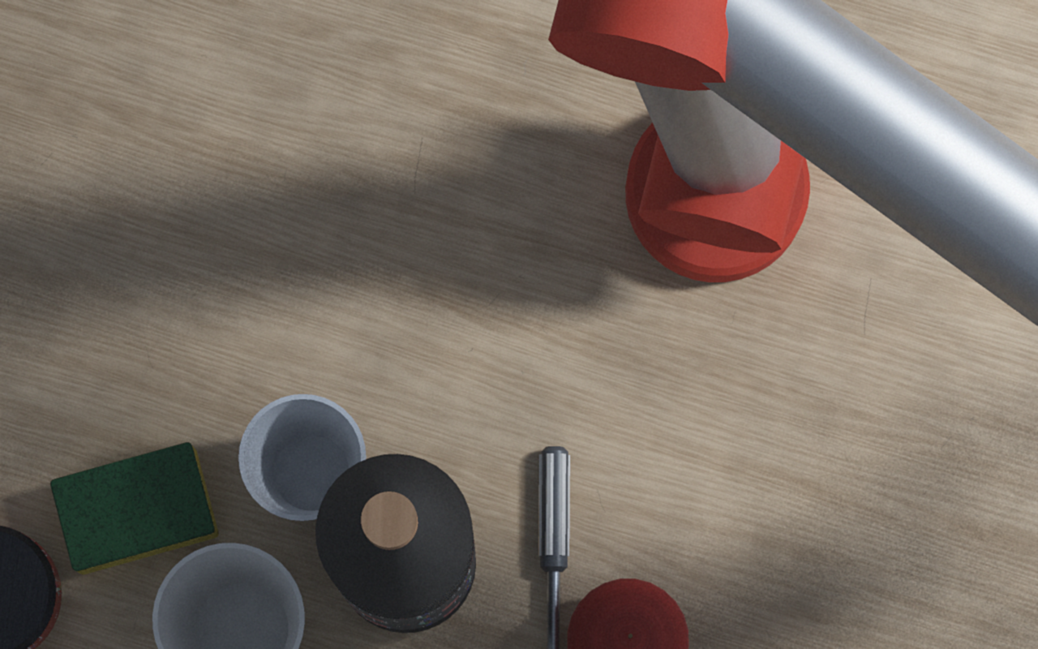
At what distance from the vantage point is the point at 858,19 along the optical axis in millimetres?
2116

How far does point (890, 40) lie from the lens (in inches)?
83.24

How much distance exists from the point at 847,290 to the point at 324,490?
355 mm

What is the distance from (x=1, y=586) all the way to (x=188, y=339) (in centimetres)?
19.7

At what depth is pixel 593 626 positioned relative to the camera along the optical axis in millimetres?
1995

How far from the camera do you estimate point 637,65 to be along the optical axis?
62.84 inches

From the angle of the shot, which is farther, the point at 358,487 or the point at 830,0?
the point at 830,0

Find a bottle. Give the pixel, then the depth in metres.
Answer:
[397, 542], 1.754 metres

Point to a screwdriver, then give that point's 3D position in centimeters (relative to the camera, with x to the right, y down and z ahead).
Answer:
(554, 530), at (2.2, 12.9, 204.9)

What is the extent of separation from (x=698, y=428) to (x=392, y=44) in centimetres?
31.6

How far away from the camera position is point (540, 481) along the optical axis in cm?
205.9

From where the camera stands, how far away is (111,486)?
2.033 meters

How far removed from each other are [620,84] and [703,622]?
34.9 centimetres

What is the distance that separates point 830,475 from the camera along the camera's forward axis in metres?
2.073

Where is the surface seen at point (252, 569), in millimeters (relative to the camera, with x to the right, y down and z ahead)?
(-163, 150, 2008)

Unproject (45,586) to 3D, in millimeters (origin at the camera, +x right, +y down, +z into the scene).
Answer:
(-292, 162, 2025)

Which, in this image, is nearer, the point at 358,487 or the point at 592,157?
the point at 358,487

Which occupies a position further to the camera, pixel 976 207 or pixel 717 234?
pixel 717 234

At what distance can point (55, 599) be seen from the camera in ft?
6.655
